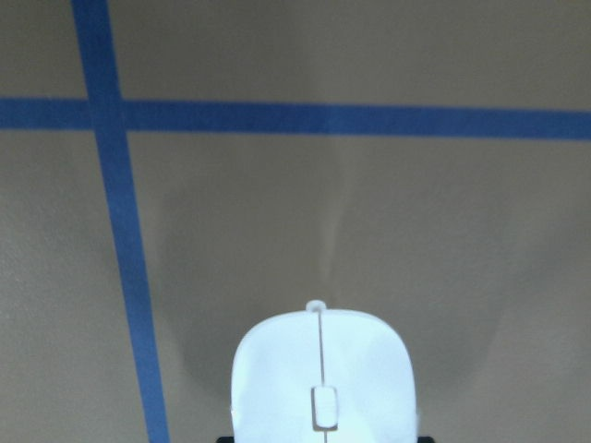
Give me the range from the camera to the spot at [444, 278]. 167 millimeters
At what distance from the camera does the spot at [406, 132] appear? 139 millimeters
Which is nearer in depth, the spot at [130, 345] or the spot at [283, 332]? the spot at [283, 332]
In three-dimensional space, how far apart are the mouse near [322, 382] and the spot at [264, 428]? 22 millimeters
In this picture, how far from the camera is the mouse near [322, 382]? 127 millimeters
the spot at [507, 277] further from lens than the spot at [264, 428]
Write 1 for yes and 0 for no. 1
